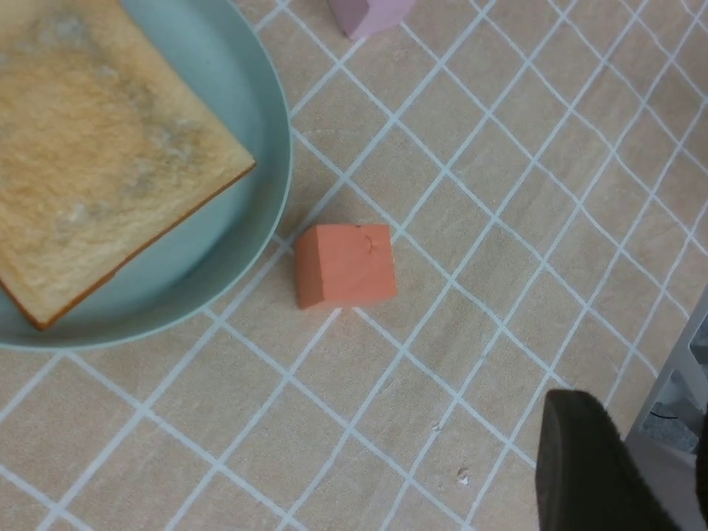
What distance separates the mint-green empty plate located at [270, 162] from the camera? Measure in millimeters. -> about 316 millimeters
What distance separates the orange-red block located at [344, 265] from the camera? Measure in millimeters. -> about 297 millimeters
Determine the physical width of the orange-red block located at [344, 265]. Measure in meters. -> about 0.047 meters
